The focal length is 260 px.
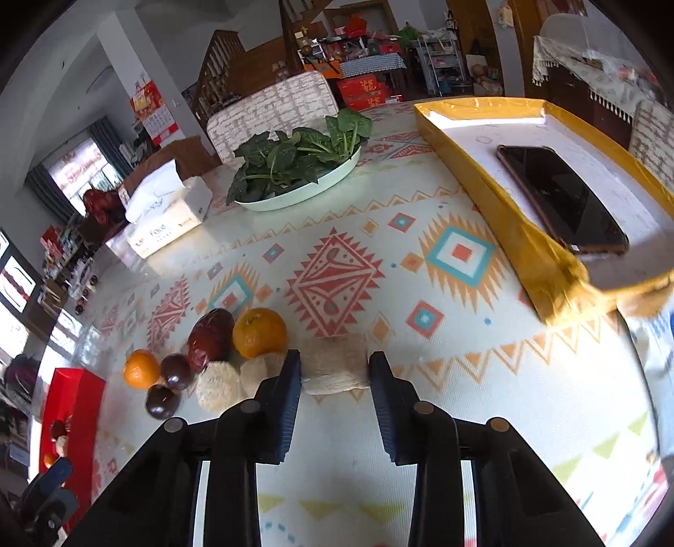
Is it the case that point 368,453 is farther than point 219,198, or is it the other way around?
point 219,198

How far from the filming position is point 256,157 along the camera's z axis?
0.840 ft

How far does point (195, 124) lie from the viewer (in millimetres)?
1999

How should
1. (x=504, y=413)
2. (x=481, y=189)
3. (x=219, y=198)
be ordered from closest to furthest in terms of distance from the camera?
(x=504, y=413)
(x=481, y=189)
(x=219, y=198)

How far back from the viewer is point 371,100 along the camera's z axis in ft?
5.27

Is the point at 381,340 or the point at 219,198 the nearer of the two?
the point at 381,340

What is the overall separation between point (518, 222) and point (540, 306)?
4.7 centimetres

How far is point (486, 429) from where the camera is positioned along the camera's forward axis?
6.3 cm

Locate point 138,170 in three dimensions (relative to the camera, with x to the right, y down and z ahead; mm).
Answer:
(-729, -451, 689)

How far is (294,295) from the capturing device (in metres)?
0.18

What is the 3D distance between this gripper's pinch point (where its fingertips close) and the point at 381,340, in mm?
30

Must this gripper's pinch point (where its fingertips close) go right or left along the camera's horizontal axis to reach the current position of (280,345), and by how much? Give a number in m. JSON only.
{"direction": "left", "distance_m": 0.032}

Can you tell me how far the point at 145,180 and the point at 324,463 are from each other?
16.93 inches

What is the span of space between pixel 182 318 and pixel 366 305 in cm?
17.6

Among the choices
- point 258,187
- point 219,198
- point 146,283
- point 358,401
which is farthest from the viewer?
point 219,198

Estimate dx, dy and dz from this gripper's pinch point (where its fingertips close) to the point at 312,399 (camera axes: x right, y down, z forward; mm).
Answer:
(-12, 23, 4)

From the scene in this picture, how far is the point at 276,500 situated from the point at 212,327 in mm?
115

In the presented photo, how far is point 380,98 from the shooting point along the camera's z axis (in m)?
1.61

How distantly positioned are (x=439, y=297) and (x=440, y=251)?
0.125 ft

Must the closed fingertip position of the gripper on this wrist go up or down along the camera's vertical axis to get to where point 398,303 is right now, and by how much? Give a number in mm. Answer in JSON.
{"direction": "up", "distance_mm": 29}

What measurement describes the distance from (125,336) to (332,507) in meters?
0.30

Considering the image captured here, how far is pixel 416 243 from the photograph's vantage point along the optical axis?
176 millimetres

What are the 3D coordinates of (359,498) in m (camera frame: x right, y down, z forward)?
(0.012, 0.098, 0.093)

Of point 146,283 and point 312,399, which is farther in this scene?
point 146,283

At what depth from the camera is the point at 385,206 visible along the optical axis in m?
0.21

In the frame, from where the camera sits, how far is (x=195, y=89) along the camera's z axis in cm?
211.1

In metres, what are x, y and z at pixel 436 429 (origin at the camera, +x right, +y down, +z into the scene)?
(0.031, 0.042, 0.065)
